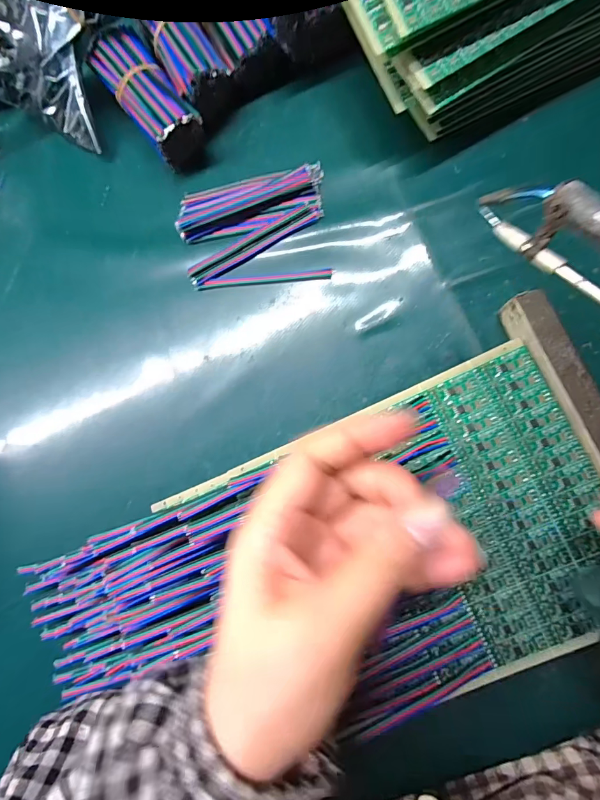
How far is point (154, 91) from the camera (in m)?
0.264
